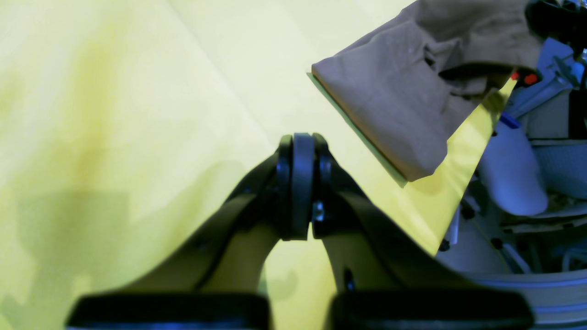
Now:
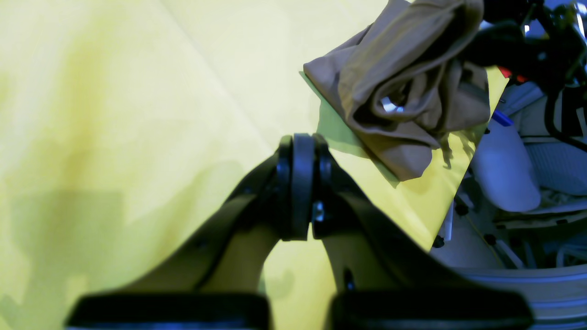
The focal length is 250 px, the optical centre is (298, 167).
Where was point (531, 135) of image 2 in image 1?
[538, 138]
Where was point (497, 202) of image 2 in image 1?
[504, 205]
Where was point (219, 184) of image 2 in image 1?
[225, 185]
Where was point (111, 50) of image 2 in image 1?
[119, 52]
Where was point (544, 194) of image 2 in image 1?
[551, 197]
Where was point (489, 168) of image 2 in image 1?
[495, 171]
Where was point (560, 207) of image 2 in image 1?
[566, 211]
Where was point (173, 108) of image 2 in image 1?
[180, 109]
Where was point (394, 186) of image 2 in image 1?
[401, 186]
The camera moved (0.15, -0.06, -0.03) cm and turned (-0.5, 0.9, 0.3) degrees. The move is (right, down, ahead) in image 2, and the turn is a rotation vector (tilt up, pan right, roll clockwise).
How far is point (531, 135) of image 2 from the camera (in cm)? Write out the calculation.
In image 1: (538, 138)
Lens distortion: small
Without the rotation = (538, 138) rotated by (0.5, -0.9, -0.3) degrees = (531, 135)
Parallax in x = 531 - 531 = 0 px, too small to triangulate
Depth ~ 113.6 cm
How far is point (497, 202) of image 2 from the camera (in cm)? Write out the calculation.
In image 1: (504, 205)
Lens distortion: small
Without the rotation = (504, 205) rotated by (0.5, -0.9, -0.3) degrees = (497, 201)
Parallax in y = 201 - 202 = -1 px, too small to triangulate
Depth ~ 101.7 cm
